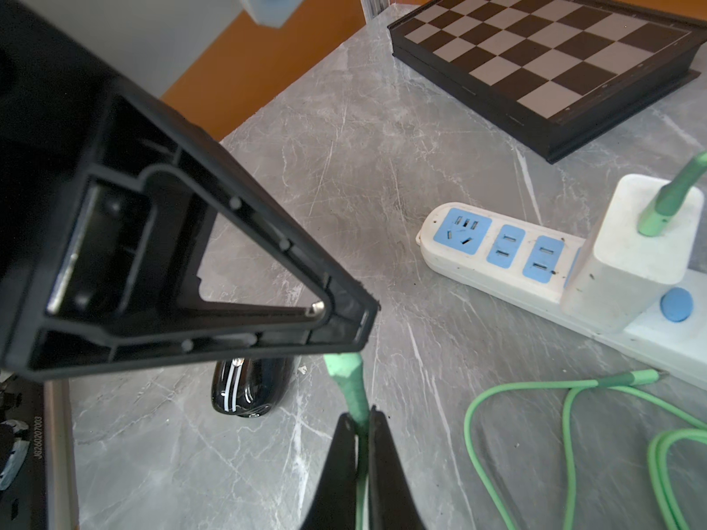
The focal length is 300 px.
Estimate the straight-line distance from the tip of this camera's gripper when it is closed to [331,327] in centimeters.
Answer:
3.5

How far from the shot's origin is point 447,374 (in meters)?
0.20

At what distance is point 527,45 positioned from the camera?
0.30 meters

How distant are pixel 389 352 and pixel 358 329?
0.484 feet

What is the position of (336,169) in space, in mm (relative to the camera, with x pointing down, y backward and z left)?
(-108, -357, 20)

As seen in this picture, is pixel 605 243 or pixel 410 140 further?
pixel 410 140

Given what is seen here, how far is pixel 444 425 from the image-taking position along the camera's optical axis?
0.624 ft

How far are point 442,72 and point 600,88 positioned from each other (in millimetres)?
168

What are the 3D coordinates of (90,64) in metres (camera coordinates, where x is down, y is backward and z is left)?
(-0.038, -0.062, 0.054)

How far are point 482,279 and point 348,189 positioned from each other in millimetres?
180

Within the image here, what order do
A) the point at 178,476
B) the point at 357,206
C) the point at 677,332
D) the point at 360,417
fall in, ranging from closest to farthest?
1. the point at 360,417
2. the point at 677,332
3. the point at 178,476
4. the point at 357,206

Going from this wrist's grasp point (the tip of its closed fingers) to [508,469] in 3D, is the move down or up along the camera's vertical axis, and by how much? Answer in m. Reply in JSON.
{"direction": "down", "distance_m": 0.060}

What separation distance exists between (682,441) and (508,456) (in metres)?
0.09

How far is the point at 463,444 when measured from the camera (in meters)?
0.18

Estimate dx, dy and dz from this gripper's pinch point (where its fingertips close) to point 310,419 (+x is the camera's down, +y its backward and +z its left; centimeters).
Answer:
(5.6, -12.4, 3.5)

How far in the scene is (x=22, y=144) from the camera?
5.7 cm

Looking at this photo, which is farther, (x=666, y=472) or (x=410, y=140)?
(x=410, y=140)

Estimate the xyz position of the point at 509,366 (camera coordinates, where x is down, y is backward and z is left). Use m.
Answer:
(0.062, -0.194, -0.103)

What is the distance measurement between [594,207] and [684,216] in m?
0.12

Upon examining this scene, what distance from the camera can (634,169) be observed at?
0.23 metres

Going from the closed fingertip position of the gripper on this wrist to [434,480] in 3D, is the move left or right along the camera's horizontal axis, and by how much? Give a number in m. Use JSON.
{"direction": "right", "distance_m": 0.045}

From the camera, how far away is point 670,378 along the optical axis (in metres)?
0.17

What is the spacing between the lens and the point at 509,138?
0.29 m

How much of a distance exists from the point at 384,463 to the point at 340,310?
0.122 feet

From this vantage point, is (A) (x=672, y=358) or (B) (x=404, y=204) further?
(B) (x=404, y=204)

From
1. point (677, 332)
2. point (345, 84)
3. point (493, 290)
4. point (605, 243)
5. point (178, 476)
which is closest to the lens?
point (605, 243)

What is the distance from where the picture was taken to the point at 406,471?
0.18 m
